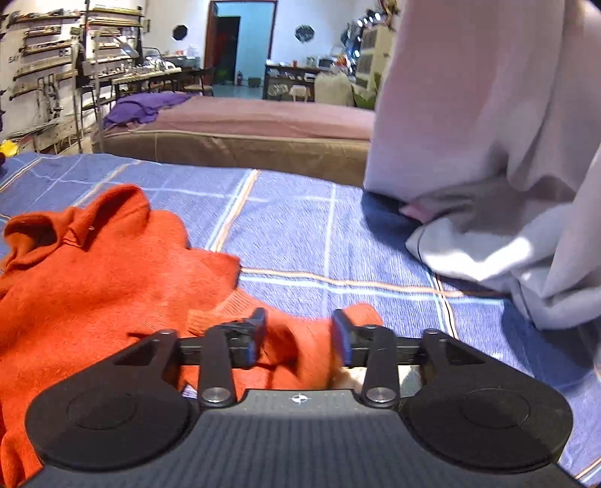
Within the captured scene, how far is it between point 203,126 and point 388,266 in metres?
0.85

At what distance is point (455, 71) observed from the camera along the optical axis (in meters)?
0.20

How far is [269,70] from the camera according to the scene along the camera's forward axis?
424.8 cm

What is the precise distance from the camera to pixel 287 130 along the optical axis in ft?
3.07

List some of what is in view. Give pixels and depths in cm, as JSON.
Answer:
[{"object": "pale grey garment", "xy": [488, 240], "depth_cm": 33.5}]

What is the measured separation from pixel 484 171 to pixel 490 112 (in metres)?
0.11

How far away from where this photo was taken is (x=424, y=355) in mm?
75

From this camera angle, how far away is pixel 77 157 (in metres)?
0.52

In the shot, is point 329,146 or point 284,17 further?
point 284,17

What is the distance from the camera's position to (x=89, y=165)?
0.50 m

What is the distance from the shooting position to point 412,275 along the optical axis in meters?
0.36

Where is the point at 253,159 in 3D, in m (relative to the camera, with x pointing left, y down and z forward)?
(0.178, -0.304, 0.929)

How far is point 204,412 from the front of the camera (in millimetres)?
50

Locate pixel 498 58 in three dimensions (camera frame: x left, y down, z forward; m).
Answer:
(-0.178, -0.173, 0.165)

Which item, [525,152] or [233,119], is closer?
[525,152]

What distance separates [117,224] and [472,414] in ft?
1.23

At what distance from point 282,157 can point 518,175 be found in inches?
30.14

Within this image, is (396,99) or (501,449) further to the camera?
(396,99)
